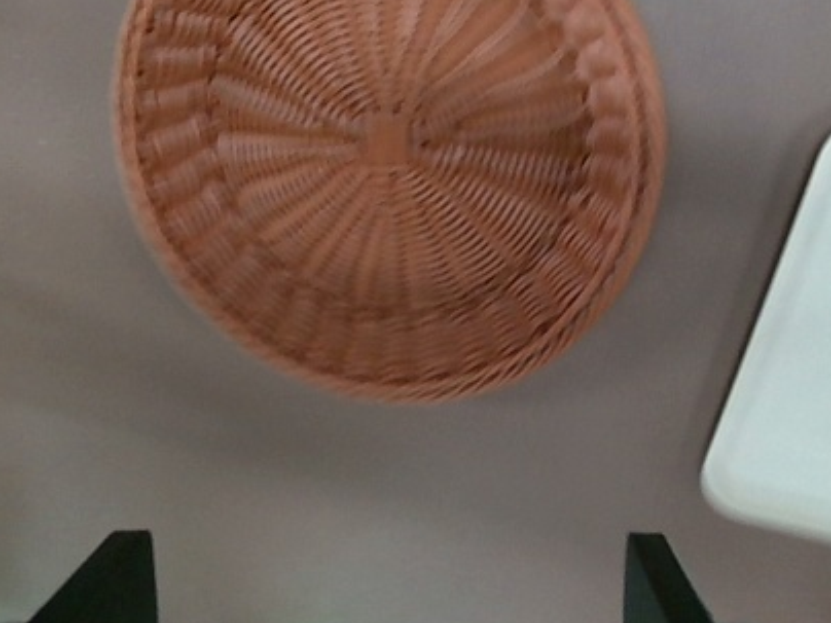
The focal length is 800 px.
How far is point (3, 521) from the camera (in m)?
0.637
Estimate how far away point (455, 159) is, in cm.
45.3
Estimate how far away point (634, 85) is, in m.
0.378
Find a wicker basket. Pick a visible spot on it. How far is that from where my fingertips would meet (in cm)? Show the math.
Where the fingertips would meet: at (396, 541), depth ≈ 16.3 cm
Wicker basket: at (393, 116), depth ≈ 45.0 cm
Ahead = object depth − fingertip depth = 45.0 − 16.3 = 28.7 cm
Right of the fingertips ≈ -2.3 cm
Down from the fingertips ≈ -14.8 cm
Total distance = √(ahead² + right² + down²) = √(28.7² + (-2.3)² + (-14.8)²) = 32.4 cm
